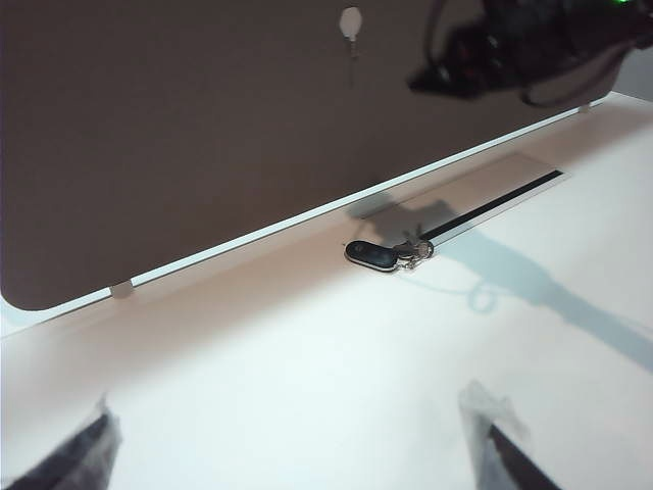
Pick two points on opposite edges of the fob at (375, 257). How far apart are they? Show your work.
True size ≈ 6.8 cm
Endpoints: (346, 249), (396, 263)
Apparent size = √((396 - 346)² + (263 - 249)²) = 52 px
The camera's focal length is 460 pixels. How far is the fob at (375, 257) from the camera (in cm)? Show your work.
Distance = focal length · true size / apparent size = 460 · 6.8 / 52 = 60.2 cm
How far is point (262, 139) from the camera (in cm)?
53.2
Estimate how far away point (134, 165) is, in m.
0.45
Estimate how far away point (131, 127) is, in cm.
43.3
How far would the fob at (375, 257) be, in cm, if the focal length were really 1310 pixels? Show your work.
Distance = focal length · true size / apparent size = 1310 · 6.8 / 52 = 171.3 cm
